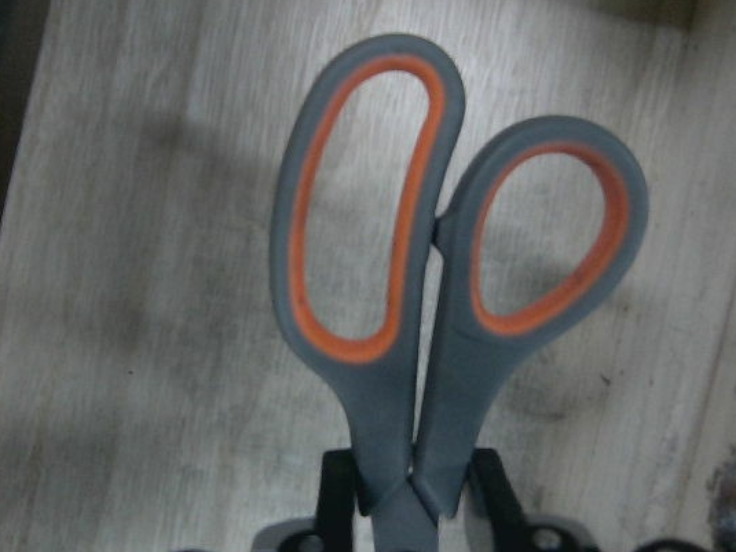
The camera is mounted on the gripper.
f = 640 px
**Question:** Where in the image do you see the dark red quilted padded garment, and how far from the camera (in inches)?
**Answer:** I'd need a view that shows the dark red quilted padded garment, and this one doesn't.

**Question:** Can you tell how far the scissors at <387, 394> is from the camera? No need to be exact. Use a full sentence.
**Answer:** The scissors at <387, 394> are at a depth of 6 in.

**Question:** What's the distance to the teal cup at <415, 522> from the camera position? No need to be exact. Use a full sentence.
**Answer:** I don't see the teal cup anywhere in the frame.

